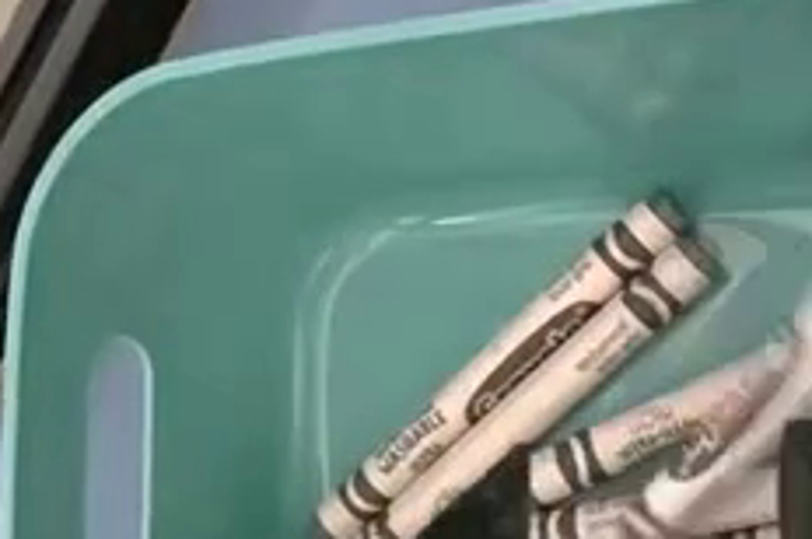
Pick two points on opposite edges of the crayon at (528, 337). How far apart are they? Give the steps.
Real size ~ 8.2 cm
Endpoints: (316, 532), (675, 203)
Size in pixels = sqrt((675 - 316)**2 + (532 - 203)**2) = 487 px
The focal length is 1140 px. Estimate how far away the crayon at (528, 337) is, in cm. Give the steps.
Distance = focal length * real size / size in pixels = 1140 * 8.2 / 487 = 19.2 cm
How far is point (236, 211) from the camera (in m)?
0.177
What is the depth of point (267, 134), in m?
0.164
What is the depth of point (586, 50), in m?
0.139
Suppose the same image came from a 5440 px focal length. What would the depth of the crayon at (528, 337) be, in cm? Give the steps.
Distance = focal length * real size / size in pixels = 5440 * 8.2 / 487 = 91.6 cm
